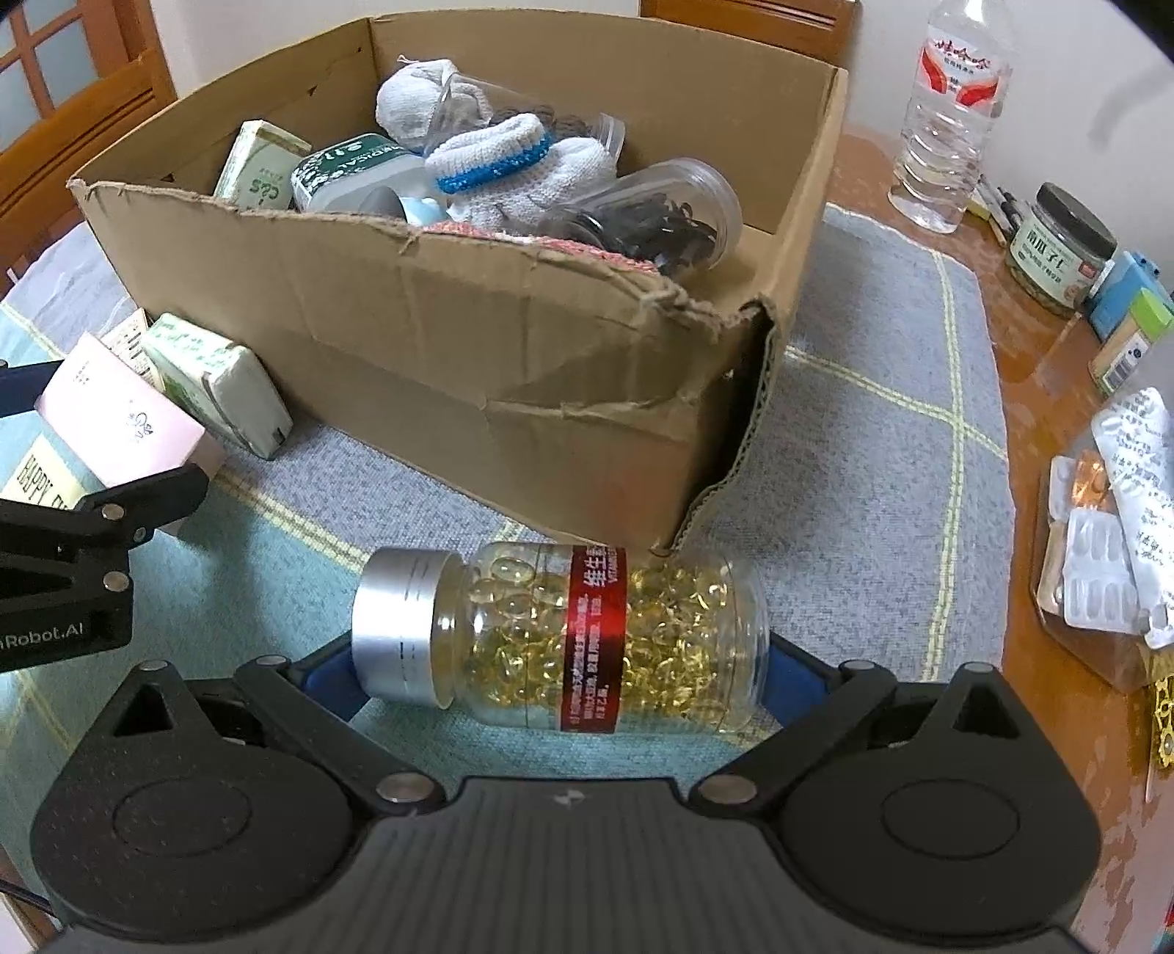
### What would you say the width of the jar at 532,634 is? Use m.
0.039 m wide.

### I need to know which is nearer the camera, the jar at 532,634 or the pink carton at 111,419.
Closer: the jar

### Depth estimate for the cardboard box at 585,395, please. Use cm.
I'd say 9.4 cm.

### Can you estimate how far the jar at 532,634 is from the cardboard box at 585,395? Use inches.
1.8 in

